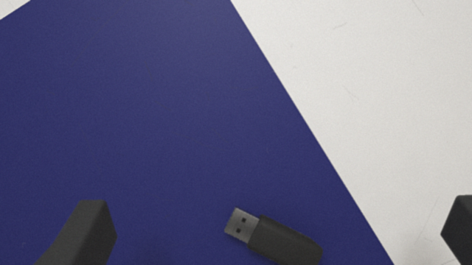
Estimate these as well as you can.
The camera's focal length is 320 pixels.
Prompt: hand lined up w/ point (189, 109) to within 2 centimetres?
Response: no

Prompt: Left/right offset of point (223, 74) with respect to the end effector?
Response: left: 2.0 centimetres

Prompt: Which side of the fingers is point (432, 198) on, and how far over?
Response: right: 7.6 centimetres

